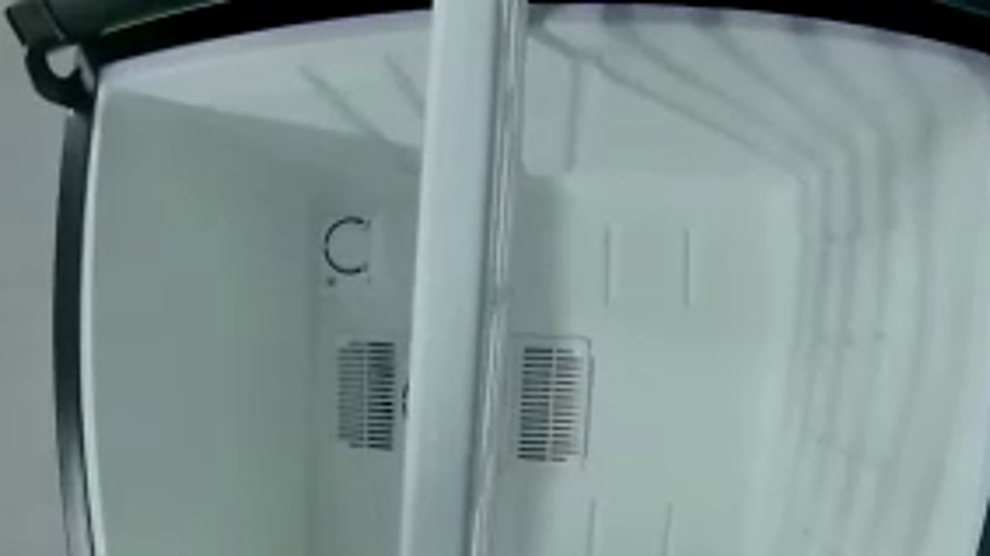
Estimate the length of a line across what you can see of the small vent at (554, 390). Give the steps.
Physical size ~ 9.1 cm
Endpoints: (554, 340), (554, 463)
Apparent size = 463 - 340 = 123 px
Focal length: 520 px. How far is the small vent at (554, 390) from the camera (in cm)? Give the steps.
Depth = focal length * physical size / apparent size = 520 * 9.1 / 123 = 38.5 cm
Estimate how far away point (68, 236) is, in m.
0.22
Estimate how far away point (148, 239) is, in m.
0.25
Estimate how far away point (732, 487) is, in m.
0.36
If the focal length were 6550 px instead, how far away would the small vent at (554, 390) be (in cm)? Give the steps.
Depth = focal length * physical size / apparent size = 6550 * 9.1 / 123 = 484.6 cm
